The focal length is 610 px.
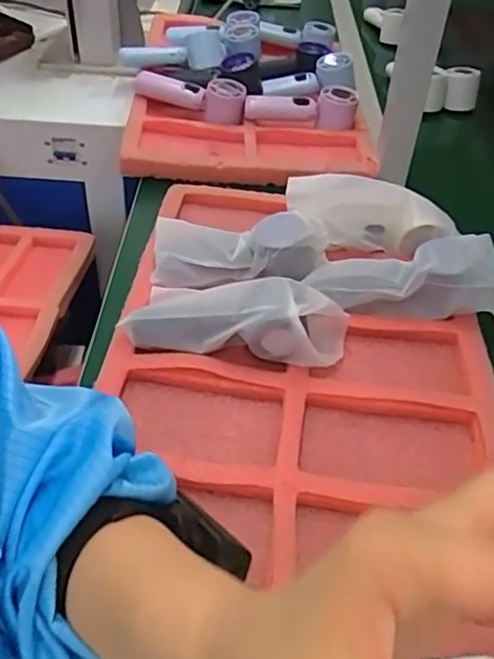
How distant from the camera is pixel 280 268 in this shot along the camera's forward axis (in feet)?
1.93

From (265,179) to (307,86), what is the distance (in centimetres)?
20.5

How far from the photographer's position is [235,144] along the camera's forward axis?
2.640ft

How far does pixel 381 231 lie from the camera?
0.64 meters

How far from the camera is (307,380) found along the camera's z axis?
21.10 inches

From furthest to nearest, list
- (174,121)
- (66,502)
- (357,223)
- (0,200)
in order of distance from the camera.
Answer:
1. (0,200)
2. (174,121)
3. (357,223)
4. (66,502)

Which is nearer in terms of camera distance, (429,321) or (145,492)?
(145,492)

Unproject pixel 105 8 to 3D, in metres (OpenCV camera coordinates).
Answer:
(-0.224, -0.507, 0.909)

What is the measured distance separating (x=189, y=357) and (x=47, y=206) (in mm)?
498

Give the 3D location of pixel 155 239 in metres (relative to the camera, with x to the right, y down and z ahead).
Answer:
(-0.095, -0.095, 0.631)

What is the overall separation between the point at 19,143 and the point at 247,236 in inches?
17.60

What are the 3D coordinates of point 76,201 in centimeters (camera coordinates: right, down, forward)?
(-26.1, -19.7, 91.4)

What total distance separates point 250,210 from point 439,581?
0.57 m

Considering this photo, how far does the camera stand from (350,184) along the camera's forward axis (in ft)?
2.09

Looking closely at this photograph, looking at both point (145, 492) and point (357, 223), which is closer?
point (145, 492)

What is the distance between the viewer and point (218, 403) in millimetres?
539

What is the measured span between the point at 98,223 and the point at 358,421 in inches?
22.79

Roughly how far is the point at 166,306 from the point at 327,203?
0.690 feet

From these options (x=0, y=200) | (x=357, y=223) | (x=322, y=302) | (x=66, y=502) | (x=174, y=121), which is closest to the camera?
(x=66, y=502)

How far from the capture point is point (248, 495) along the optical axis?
47.5 centimetres

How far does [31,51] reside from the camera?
3.195 feet

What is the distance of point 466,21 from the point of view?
4.521 feet

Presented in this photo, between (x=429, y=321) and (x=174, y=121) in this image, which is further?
(x=174, y=121)
